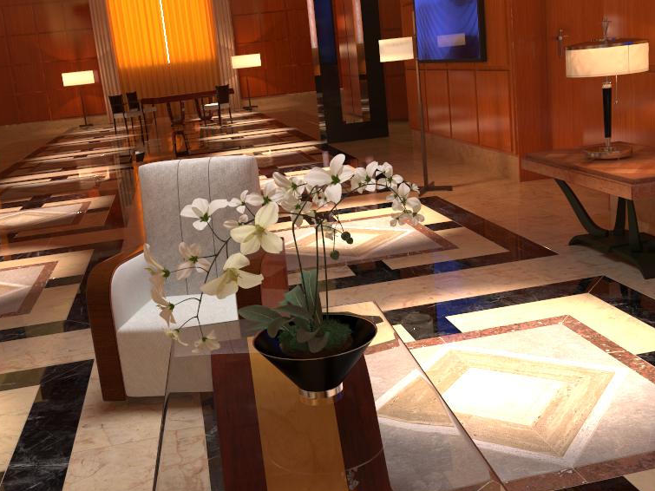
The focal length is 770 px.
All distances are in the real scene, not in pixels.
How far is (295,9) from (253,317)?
21.6 metres

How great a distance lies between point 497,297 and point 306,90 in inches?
768

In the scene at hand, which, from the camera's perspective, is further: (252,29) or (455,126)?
(252,29)

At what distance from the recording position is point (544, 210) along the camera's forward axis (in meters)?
6.04

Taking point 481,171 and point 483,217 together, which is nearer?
point 483,217

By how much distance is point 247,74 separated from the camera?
22.5 m

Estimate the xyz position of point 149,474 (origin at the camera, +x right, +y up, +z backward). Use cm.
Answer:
(-62, -80, -272)

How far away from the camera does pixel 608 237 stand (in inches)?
185

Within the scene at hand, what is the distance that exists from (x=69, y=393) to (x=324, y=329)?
188 cm

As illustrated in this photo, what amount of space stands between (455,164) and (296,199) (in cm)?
676

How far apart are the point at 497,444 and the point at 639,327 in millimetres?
1265

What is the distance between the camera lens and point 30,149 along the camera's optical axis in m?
15.9

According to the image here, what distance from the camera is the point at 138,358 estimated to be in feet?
10.4

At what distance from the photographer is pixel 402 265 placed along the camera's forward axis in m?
4.93

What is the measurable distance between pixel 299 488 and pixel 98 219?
6307 millimetres

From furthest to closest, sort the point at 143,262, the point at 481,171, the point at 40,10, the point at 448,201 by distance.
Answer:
the point at 40,10
the point at 481,171
the point at 448,201
the point at 143,262

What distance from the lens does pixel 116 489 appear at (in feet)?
8.69

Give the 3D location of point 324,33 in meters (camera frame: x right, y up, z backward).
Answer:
(-0.04, 3.16, -11.33)

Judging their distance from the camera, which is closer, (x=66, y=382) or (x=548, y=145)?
(x=66, y=382)

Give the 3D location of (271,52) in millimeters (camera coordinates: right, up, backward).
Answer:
(-1666, 5706, -22526)

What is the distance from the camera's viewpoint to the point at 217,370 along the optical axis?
2299 mm

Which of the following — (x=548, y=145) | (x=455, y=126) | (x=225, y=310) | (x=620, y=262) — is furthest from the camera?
(x=455, y=126)

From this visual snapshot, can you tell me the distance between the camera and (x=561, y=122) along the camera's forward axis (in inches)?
274
